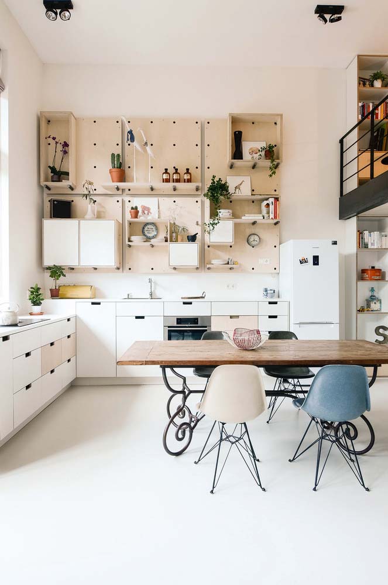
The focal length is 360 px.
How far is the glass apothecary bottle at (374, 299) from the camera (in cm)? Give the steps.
Endpoints: (373, 287), (373, 311)
Physical size ≈ 32.3 cm
Size in the image = 311 - 287 = 24 px
Depth = focal length * physical size / size in the image = 360 * 32.3 / 24 = 484.5 cm
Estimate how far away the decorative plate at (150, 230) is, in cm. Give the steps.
Endpoints: (149, 222), (149, 240)
Physical size ≈ 24.2 cm
Size in the image = 240 - 222 = 18 px
Depth = focal length * physical size / size in the image = 360 * 24.2 / 18 = 484.0 cm
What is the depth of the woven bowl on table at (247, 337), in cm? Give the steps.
Endpoints: (223, 335), (267, 338)
Physical size ≈ 33.6 cm
Size in the image = sqrt((267 - 223)^2 + (338 - 335)^2) = 44 px
Depth = focal length * physical size / size in the image = 360 * 33.6 / 44 = 274.9 cm
